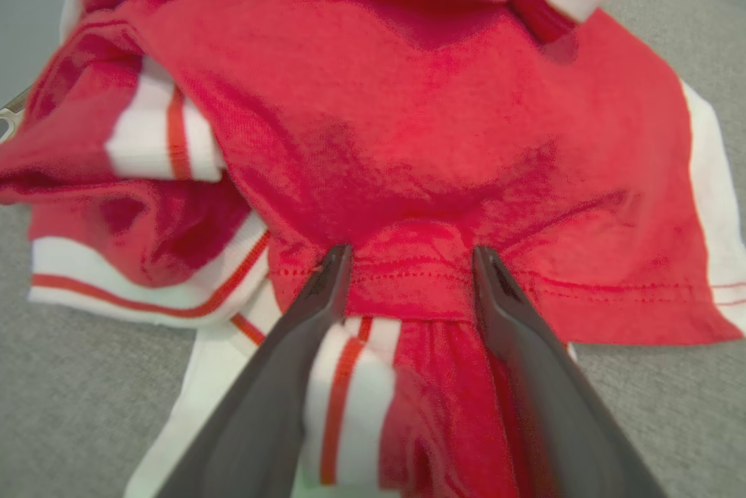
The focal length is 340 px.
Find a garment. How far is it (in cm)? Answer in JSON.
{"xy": [382, 126], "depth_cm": 8.7}
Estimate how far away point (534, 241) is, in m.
0.10
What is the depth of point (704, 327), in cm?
9.7
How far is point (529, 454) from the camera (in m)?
0.06
